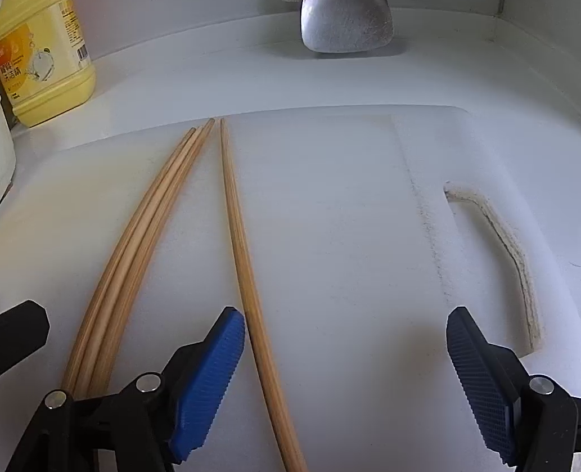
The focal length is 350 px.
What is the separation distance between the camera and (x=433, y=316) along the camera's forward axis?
0.122 metres

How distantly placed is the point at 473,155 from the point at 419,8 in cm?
29.6

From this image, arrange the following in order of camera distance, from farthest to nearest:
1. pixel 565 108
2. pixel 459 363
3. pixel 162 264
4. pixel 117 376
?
pixel 565 108 → pixel 162 264 → pixel 117 376 → pixel 459 363

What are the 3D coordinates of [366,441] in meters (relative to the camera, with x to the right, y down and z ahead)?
(0.022, 0.067, 0.097)

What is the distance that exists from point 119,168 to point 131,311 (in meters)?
0.121

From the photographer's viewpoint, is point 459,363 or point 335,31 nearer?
point 459,363

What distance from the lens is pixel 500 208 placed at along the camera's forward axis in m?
0.154

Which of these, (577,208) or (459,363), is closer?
(459,363)

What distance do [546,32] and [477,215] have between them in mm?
307

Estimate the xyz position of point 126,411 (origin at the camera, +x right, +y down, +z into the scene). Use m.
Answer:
(-0.040, 0.040, 0.068)

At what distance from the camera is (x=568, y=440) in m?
0.044

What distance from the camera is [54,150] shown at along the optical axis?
29.7 cm

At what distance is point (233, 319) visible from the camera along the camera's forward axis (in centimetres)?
11.0

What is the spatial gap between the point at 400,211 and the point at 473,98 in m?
0.173

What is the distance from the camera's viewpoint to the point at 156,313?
0.456 feet

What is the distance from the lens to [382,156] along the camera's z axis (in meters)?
0.188

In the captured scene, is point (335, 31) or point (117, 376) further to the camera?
point (335, 31)

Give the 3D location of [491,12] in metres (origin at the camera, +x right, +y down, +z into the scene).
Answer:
(0.258, -0.308, 0.337)

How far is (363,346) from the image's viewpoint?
119mm

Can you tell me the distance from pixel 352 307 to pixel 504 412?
0.075 m

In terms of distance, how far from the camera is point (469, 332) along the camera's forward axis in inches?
3.52

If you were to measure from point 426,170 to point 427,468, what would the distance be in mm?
148

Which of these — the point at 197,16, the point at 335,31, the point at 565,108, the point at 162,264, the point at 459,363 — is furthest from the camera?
the point at 197,16
